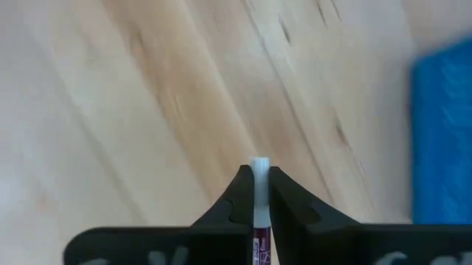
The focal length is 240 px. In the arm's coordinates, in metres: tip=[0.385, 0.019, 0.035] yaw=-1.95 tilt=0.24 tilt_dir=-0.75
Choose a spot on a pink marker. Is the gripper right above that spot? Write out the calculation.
Pink marker: at (261, 162)
Going straight down, the gripper lands at: (246, 152)
Gap right in the image ~ -0.001 m
Gap up in the image ~ 0.007 m, ignoring height (the point only appears below the landing spot because of the viewpoint)
Image right, in the arm's axes = (cos(yaw), sin(yaw)) = (cos(-1.95), sin(-1.95)) = (-0.370, -0.929)
Image up, in the arm's axes = (-sin(yaw), cos(yaw)) = (0.929, -0.370)
Move = gap right * image right + gap up * image up = -0.001 * (-0.370, -0.929) + 0.007 * (0.929, -0.370) = (0.007, -0.002) m
Target = tip + move = (0.385, 0.019) + (0.007, -0.002) = (0.392, 0.017) m
Length of the move = sqrt(0.007**2 + (-0.002)**2) = 0.007 m
Lined up (within 0.02 m)? 0.007 < 0.02, so yes
